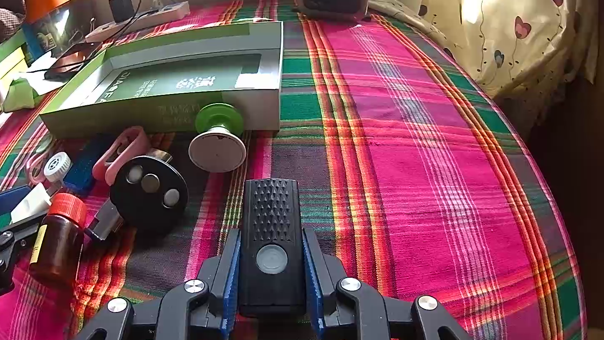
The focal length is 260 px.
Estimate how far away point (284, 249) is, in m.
0.104
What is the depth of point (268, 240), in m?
0.106
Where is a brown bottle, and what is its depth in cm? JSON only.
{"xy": [57, 247], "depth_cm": 10.1}
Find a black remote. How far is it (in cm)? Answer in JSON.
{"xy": [271, 285], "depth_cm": 9.5}
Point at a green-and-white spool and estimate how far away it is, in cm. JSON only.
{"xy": [218, 149], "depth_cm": 14.6}
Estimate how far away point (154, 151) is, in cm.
16.4
